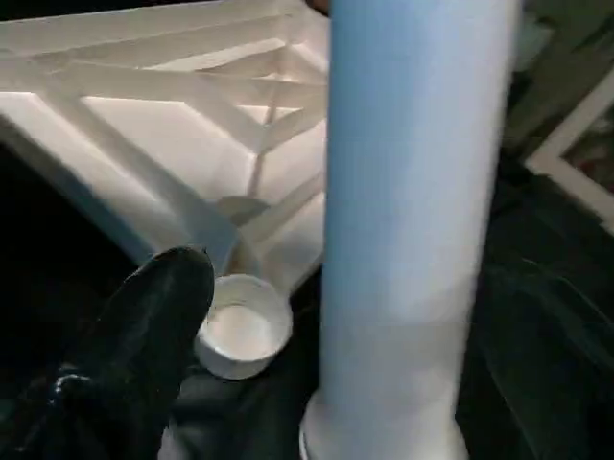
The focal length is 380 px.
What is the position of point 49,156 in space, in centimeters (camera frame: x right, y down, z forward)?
(-18.3, -5.5, 27.5)

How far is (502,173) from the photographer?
0.56 m

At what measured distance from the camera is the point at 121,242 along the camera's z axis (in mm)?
264

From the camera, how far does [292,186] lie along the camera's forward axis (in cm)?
33.6

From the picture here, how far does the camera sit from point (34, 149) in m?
0.28

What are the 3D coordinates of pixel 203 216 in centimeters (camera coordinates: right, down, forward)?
(-7.0, -1.2, 27.0)

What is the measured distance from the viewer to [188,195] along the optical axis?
0.27 meters

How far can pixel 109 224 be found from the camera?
26.5cm

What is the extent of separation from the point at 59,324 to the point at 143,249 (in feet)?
0.21

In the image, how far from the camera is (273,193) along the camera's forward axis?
0.32 m

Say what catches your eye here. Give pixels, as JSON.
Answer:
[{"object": "leg", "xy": [413, 240]}]

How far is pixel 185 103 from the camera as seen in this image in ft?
1.22
